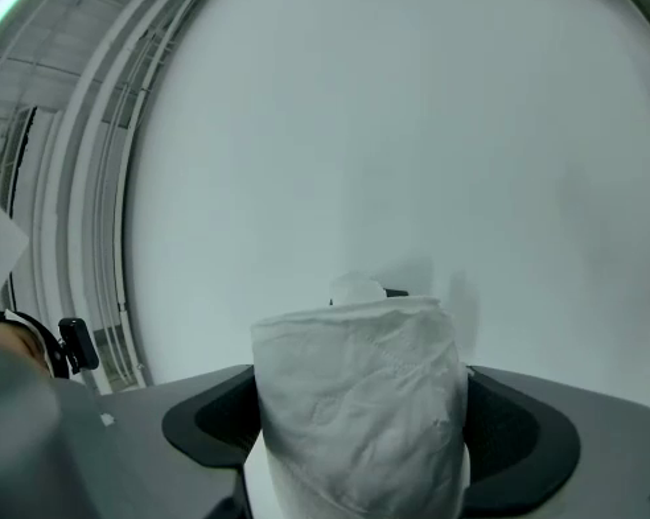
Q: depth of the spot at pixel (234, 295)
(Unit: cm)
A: Approximately 40 centimetres.
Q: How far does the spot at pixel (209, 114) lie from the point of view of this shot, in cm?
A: The spot at pixel (209, 114) sits about 40 centimetres away.
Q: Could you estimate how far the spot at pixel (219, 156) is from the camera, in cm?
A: It's 39 centimetres away.
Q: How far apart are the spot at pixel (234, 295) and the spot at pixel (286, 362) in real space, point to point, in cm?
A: Best guess: 36 centimetres.
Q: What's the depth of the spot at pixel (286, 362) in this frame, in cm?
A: 8 centimetres, roughly.
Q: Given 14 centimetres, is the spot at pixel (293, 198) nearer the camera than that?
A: No.
